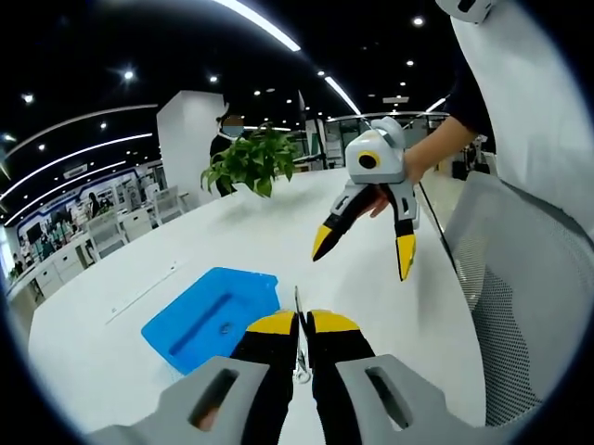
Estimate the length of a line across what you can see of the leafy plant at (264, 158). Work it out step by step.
True size ≈ 31.2 cm
Endpoints: (226, 189), (289, 140)
Apparent size = sqrt((289 - 226)^2 + (189 - 140)^2) = 80 px
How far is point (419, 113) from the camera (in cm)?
459.7
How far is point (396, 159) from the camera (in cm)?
21.2
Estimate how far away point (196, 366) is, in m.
0.16
